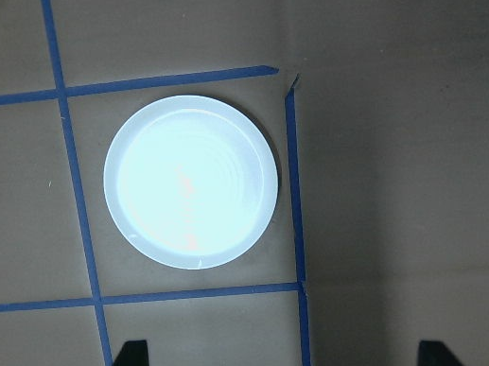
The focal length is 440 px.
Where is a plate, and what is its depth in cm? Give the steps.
Position in the image: (191, 181)
Endpoints: (191, 95), (191, 269)
Size in the image = 269 - 95 = 174 px
Real size ~ 18.8 cm
Distance = focal length * real size / size in the image = 440 * 18.8 / 174 = 47.5 cm
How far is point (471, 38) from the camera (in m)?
0.431
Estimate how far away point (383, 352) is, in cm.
51.1
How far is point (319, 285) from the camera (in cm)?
49.7
